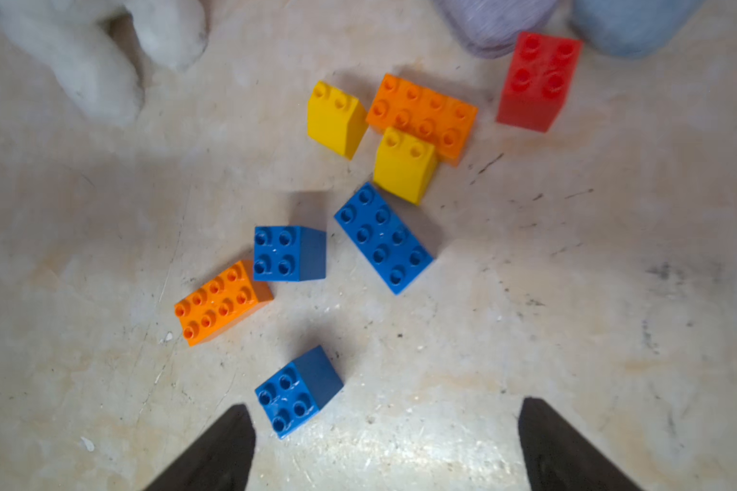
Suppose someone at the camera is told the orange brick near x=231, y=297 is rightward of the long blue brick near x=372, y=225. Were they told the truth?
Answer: no
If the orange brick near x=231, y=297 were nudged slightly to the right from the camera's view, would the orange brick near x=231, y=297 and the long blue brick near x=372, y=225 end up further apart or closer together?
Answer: closer together
